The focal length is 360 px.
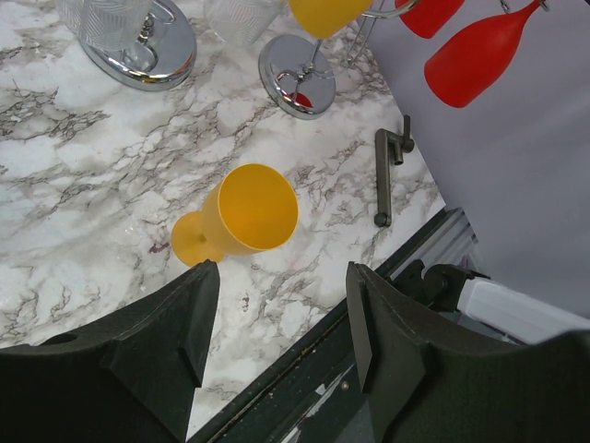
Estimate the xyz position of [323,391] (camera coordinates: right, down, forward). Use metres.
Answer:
(0.036, 0.241, 0.523)

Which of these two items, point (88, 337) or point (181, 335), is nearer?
point (88, 337)

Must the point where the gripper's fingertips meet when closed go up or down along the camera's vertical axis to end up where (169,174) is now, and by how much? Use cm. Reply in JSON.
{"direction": "up", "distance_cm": 8.4}

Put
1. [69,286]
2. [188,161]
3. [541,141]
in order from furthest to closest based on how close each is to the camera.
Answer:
[541,141]
[188,161]
[69,286]

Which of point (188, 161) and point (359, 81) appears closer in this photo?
point (188, 161)

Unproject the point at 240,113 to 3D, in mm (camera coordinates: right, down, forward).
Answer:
(-87, -168, 541)

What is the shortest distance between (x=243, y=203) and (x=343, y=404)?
0.349 metres

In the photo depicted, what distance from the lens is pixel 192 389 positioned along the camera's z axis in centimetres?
11.5

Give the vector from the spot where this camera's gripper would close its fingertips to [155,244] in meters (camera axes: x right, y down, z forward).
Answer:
(-0.165, 0.003, 0.284)

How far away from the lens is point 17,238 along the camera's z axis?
0.359 m

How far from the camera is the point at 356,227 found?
628 mm

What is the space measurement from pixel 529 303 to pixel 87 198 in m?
0.544

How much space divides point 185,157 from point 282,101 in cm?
19.4

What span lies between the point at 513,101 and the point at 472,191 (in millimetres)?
198

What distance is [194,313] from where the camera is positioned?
0.380 feet

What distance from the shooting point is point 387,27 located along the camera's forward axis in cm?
75.0

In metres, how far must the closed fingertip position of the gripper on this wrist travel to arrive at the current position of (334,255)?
0.445

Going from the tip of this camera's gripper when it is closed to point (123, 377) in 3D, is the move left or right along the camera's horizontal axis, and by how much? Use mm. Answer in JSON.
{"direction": "left", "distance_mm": 28}

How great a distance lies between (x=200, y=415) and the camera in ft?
1.386

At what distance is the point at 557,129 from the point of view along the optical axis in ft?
2.028

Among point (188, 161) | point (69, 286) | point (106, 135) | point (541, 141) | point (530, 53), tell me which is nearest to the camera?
point (69, 286)

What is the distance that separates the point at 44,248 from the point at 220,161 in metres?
0.236

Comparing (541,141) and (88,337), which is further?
(541,141)

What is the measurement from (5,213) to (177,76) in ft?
0.851

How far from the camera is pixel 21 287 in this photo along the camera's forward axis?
13.91 inches

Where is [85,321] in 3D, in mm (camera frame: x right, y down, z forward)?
(-224, 101, 377)

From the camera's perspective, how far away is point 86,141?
1.356 feet
